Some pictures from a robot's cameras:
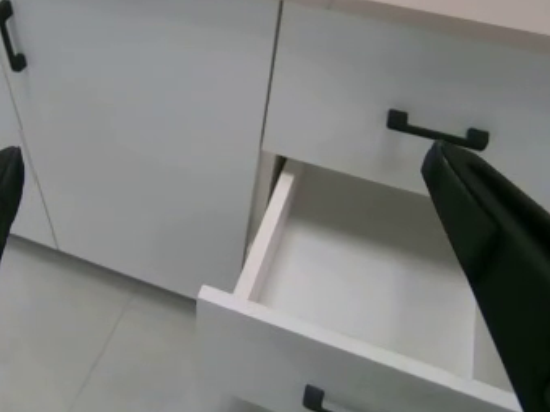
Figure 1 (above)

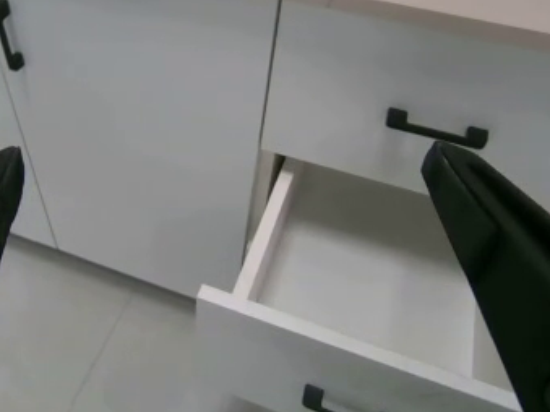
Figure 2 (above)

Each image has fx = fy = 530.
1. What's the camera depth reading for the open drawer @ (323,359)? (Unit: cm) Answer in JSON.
{"answer_cm": 55.5}
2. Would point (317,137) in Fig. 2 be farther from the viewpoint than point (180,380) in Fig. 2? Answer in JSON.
{"answer": false}
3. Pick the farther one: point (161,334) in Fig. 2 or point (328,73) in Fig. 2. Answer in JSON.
{"answer": "point (161,334) in Fig. 2"}
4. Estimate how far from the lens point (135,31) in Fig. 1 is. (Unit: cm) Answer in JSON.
{"answer_cm": 60.2}
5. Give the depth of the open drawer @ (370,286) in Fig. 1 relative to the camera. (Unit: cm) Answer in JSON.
{"answer_cm": 78.8}
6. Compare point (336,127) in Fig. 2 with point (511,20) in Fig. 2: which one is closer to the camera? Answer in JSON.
{"answer": "point (511,20) in Fig. 2"}
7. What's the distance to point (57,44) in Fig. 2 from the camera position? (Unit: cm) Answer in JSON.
{"answer_cm": 64.1}
